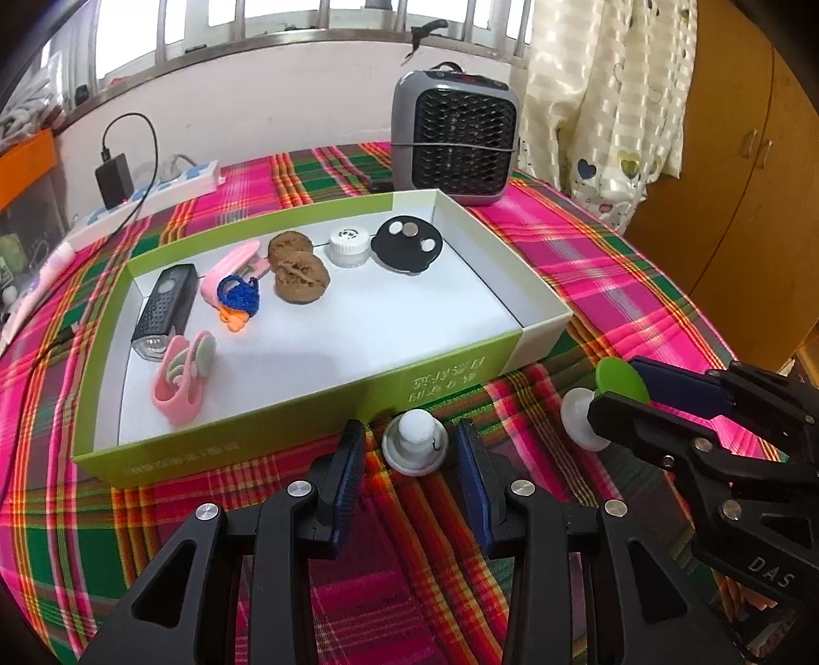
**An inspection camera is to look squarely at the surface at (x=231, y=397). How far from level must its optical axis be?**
89°

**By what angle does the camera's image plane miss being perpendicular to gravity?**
43°

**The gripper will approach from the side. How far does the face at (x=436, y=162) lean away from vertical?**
6°

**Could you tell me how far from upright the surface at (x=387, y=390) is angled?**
1°

